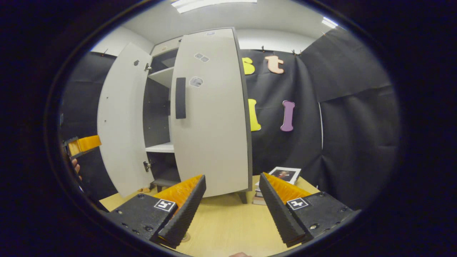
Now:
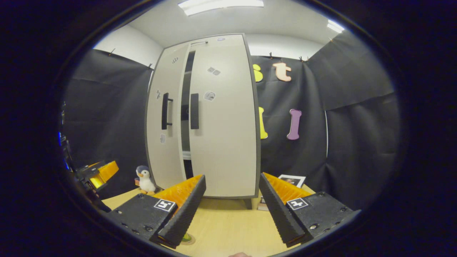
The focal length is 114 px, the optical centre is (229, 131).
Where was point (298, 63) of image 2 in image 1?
[291, 56]
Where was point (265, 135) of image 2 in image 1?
[258, 127]
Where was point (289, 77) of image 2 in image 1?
[281, 70]
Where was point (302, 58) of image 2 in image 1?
[295, 51]
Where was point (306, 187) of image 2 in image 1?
[302, 180]
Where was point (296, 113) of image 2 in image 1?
[290, 105]
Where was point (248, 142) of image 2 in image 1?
[238, 133]
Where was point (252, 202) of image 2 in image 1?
[247, 196]
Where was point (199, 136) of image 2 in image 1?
[186, 127]
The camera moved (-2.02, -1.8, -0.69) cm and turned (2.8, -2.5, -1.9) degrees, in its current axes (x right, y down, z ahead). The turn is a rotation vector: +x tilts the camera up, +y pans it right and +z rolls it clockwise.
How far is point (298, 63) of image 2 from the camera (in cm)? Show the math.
Match in image 1: (291, 56)
Lens distortion: too large to triangulate
Estimated depth: about 82.4 cm
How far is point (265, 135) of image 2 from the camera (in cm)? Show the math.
Match in image 1: (258, 127)
Lens distortion: small
With the camera's turn undone = (258, 127) rotated by (-2.8, 2.5, 1.9) degrees = (263, 134)
Shift in x = 263 - 265 = -2 px, too small to triangulate
Estimated depth: about 89.1 cm
